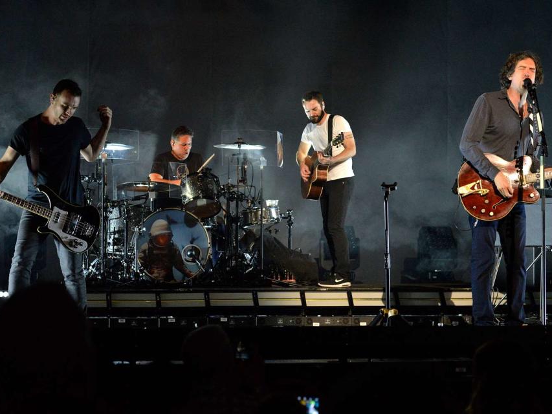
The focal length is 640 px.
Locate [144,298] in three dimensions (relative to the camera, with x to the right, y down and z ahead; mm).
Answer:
(-1569, 1094, 7563)

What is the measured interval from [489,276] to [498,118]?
1376 millimetres

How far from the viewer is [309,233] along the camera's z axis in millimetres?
11653

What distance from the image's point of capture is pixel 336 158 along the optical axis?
7682 mm

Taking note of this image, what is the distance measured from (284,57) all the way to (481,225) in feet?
22.7

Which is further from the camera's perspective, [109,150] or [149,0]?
[149,0]

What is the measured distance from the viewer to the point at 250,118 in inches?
454

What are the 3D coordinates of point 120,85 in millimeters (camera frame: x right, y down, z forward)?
(-2746, -2156, 11187)

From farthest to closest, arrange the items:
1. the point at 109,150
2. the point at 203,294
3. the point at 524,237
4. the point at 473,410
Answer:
the point at 109,150, the point at 203,294, the point at 524,237, the point at 473,410

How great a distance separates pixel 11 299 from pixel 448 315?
667 cm

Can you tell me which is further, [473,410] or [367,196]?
[367,196]

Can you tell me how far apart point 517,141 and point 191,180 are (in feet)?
15.3

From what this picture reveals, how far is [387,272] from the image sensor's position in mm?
6423

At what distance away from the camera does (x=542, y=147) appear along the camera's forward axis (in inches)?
207

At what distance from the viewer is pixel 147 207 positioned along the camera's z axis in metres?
9.37

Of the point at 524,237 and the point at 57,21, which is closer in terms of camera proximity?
the point at 524,237

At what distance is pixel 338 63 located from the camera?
11.6m

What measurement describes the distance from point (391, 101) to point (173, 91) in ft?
13.0

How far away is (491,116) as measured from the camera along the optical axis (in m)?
5.56

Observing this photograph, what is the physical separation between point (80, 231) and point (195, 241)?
3018 millimetres

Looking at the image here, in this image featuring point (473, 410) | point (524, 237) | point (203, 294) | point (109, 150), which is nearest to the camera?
point (473, 410)

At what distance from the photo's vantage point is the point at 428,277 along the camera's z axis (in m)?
11.1

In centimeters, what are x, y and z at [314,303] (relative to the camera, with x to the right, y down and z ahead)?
(45, 113, 745)
